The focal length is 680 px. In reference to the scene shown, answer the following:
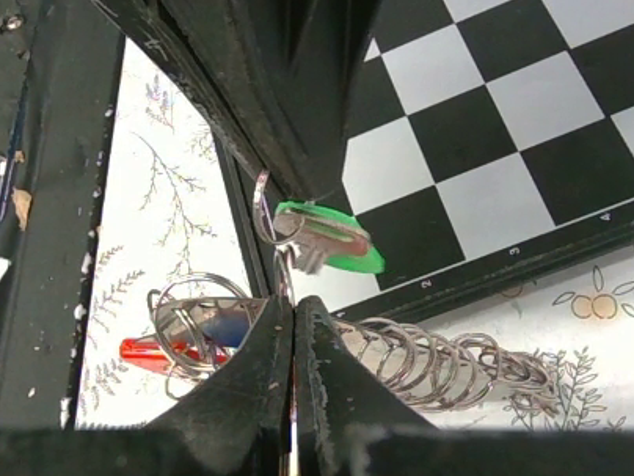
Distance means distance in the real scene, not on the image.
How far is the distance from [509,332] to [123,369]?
0.567 feet

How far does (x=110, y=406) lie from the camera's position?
0.308 m

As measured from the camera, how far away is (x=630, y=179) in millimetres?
259

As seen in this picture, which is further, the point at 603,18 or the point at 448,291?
the point at 603,18

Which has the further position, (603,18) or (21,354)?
(21,354)

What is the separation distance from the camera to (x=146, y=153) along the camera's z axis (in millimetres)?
355

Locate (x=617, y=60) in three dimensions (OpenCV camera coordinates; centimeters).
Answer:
(12.2, -7.2, 27.8)

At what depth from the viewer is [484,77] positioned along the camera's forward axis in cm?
29.1

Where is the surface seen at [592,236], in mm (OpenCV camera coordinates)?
(103, -1, 256)

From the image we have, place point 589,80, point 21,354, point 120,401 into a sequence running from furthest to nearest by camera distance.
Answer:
point 21,354, point 120,401, point 589,80

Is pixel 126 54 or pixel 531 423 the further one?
pixel 126 54

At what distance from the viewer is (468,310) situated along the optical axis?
0.914ft

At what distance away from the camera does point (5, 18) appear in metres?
0.423

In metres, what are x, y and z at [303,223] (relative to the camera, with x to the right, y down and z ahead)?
(-0.003, -0.003, 0.160)

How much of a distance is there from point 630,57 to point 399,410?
0.243 meters

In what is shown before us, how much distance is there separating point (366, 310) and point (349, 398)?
0.181 meters

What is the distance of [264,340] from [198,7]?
0.180ft

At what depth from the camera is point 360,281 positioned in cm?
27.4

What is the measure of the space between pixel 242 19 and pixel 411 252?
0.177 meters

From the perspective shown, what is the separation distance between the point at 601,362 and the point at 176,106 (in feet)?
0.791

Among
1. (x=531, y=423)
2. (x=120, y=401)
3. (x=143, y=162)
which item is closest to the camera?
(x=531, y=423)

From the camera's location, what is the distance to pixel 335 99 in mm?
148

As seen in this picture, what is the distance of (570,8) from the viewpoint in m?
0.292
